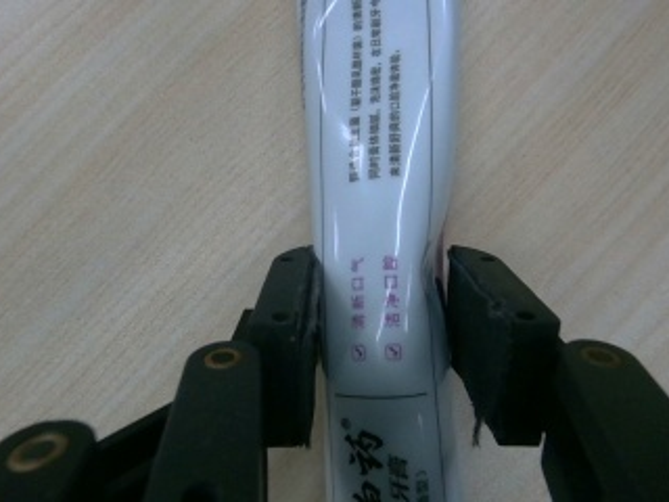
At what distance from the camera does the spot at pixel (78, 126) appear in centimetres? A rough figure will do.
It's roughly 12 cm from the lens.
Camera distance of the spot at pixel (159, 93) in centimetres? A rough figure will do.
That's 12 cm.
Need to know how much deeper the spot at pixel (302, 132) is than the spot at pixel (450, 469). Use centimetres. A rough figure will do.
4 cm farther.
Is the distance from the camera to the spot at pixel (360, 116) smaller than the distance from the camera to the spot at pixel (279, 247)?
yes
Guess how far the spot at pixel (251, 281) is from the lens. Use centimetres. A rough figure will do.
12 cm, roughly.
